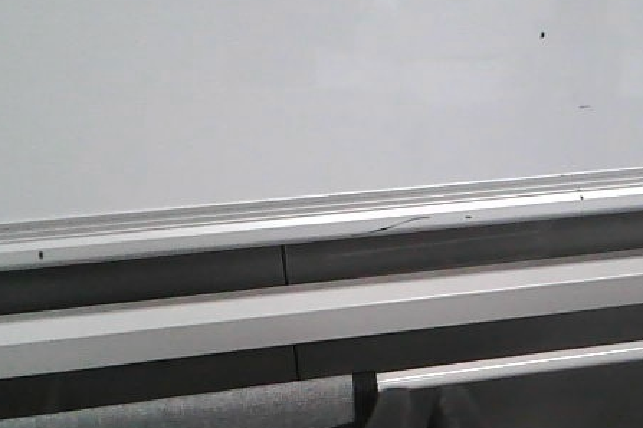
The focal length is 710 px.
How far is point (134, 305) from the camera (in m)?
0.288
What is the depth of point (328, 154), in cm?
25.6
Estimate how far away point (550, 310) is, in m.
0.312
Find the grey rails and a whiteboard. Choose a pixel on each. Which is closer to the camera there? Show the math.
Grey rails: pixel (394, 300), depth ≈ 29.7 cm
Whiteboard: pixel (324, 52), depth ≈ 23.1 cm
Compare the depths: 23.1 < 29.7
Closer: whiteboard
